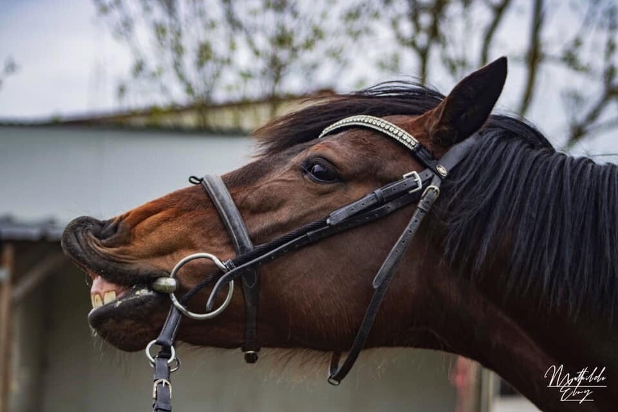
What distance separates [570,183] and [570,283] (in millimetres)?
326

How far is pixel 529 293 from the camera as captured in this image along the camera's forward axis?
7.34 ft

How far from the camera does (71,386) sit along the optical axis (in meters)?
10.7

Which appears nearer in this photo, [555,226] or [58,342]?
[555,226]

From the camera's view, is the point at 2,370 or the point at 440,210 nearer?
the point at 440,210

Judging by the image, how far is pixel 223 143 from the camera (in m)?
9.69

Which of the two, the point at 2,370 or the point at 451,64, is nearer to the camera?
the point at 2,370

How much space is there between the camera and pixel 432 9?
11.2 metres

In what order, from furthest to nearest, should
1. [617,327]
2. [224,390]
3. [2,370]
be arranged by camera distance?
[224,390]
[2,370]
[617,327]

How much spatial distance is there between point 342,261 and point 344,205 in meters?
0.18

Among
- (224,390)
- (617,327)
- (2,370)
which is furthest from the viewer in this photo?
(224,390)

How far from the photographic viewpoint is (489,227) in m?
2.25

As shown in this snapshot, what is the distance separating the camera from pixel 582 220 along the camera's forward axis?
2.22 m

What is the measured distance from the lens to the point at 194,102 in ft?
37.3

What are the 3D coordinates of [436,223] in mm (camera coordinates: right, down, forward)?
(407, 55, 2309)

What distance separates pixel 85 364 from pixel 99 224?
908 centimetres

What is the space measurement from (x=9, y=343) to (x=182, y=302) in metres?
7.07

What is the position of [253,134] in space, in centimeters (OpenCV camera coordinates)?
(-22, -28, 283)

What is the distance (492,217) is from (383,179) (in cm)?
37

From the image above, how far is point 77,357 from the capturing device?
421 inches

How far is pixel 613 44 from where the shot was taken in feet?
39.7

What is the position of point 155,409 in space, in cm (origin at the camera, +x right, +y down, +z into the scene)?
(-46, 61, 217)

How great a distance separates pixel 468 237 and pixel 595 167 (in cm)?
49
